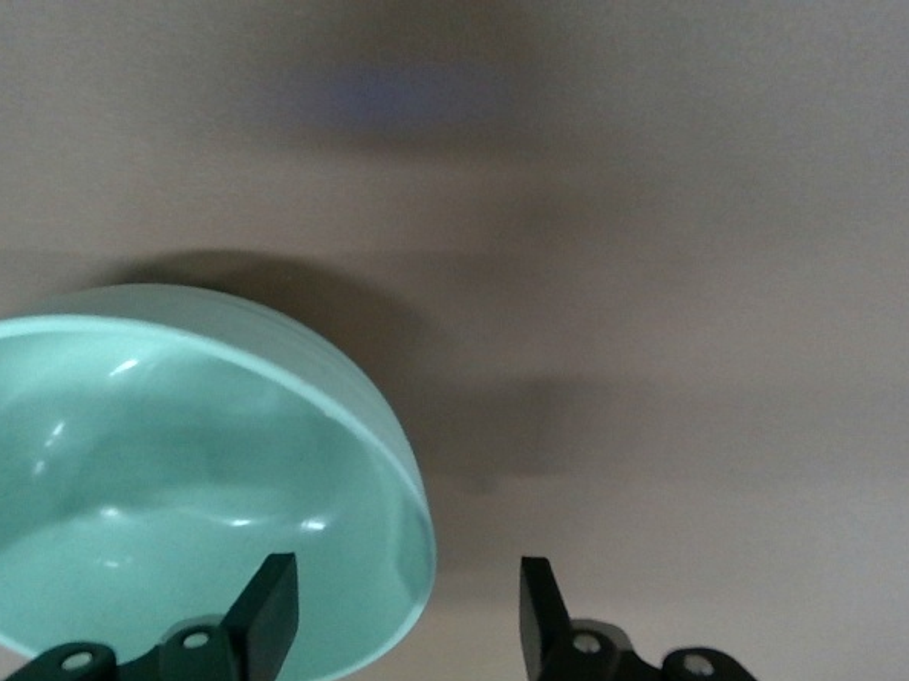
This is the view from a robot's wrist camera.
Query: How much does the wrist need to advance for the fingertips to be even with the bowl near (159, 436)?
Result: 20 millimeters
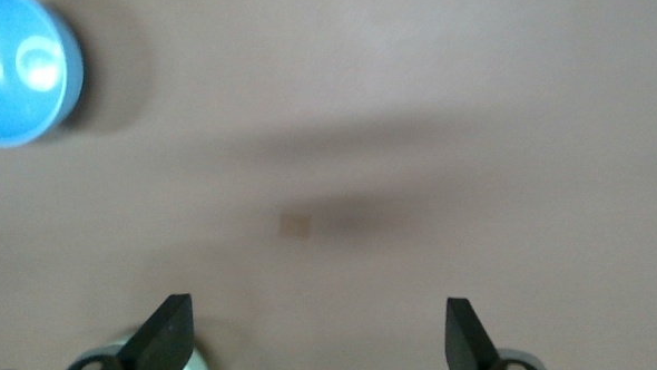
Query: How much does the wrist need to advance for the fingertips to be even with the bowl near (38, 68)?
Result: 253 millimeters
